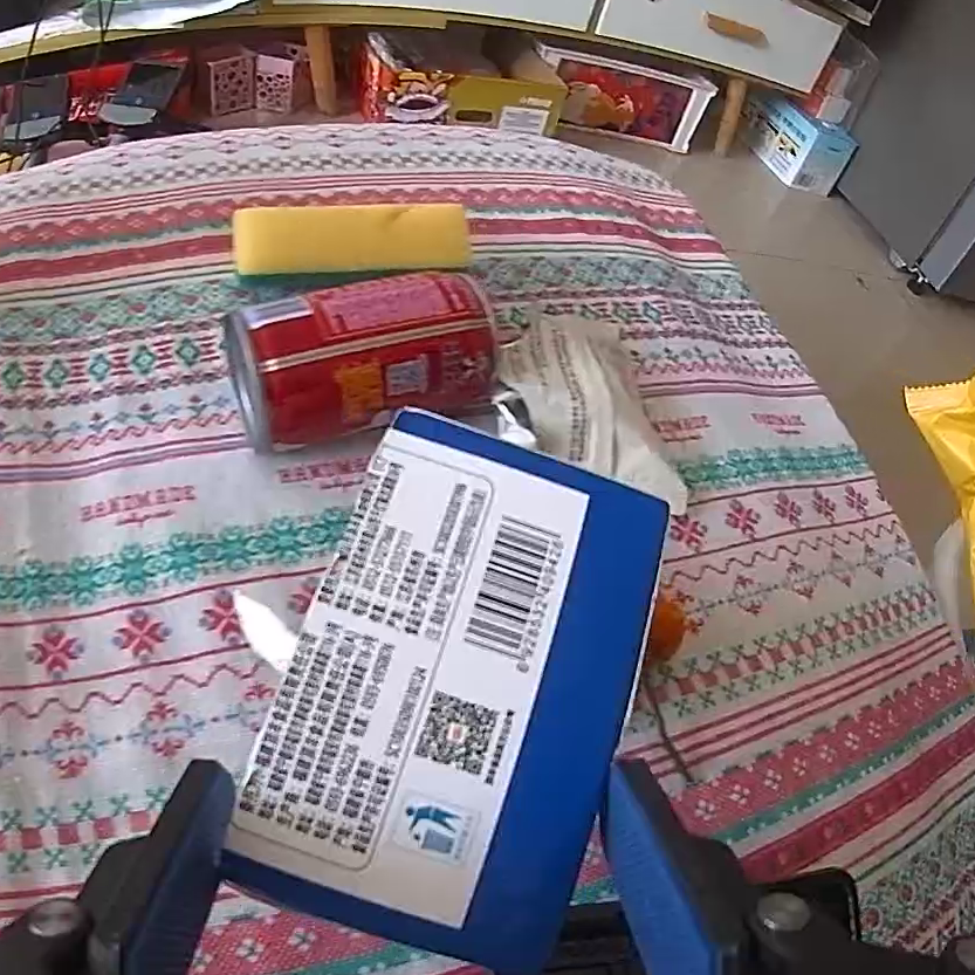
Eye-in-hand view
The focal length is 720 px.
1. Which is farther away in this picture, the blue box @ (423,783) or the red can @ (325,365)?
the red can
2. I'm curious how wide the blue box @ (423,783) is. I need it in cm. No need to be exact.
about 6 cm
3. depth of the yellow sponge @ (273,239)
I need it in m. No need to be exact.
about 0.23 m
